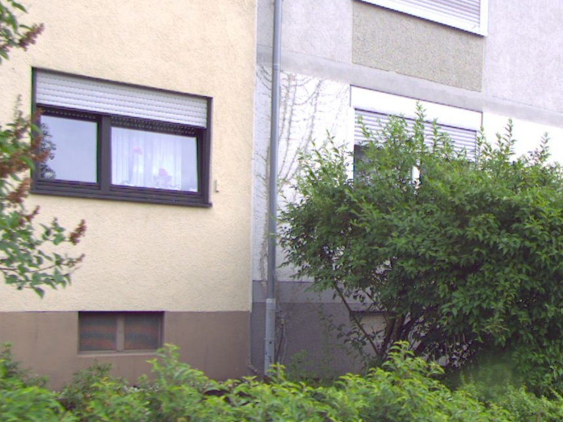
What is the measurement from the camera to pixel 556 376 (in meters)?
5.31

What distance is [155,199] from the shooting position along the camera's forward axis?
7.49 metres

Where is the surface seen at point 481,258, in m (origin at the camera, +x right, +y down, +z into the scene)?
(1.62, 0.37, 5.15)

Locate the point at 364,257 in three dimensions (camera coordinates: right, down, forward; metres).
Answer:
(0.77, 0.42, 5.90)

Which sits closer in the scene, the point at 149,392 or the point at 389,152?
the point at 389,152

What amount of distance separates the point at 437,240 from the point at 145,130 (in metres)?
4.06

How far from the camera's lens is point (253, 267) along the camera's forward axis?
7960mm

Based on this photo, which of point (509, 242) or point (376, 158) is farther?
point (376, 158)

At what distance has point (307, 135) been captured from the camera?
8.41 m

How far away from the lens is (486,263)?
5.12 meters

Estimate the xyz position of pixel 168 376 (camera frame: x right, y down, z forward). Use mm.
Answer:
(-1295, 1831, 7395)

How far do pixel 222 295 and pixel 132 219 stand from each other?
4.46 ft

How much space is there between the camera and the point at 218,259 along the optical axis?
7.81 m

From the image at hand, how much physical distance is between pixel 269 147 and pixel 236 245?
1.22m

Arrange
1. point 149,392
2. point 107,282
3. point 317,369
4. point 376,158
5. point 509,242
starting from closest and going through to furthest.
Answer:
1. point 509,242
2. point 376,158
3. point 149,392
4. point 107,282
5. point 317,369

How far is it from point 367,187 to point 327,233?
2.26 ft

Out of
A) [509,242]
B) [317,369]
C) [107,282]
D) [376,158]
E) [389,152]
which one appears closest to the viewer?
[509,242]

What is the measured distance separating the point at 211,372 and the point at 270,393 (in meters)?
0.92

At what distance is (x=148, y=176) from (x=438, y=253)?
387cm

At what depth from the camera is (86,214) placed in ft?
23.4

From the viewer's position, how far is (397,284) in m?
5.74

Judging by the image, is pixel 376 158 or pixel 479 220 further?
pixel 376 158

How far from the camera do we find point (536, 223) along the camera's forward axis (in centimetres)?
506
